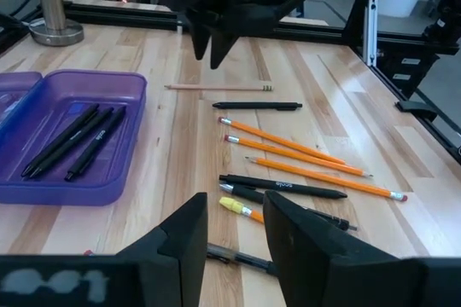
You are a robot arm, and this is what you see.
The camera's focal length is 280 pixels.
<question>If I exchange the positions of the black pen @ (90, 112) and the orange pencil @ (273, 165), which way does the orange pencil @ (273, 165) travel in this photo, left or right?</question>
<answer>left</answer>
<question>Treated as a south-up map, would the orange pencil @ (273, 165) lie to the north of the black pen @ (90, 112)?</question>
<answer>yes</answer>
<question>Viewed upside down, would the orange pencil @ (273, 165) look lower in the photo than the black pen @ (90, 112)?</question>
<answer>no</answer>
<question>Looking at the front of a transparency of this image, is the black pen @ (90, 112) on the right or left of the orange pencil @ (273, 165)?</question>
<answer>left</answer>
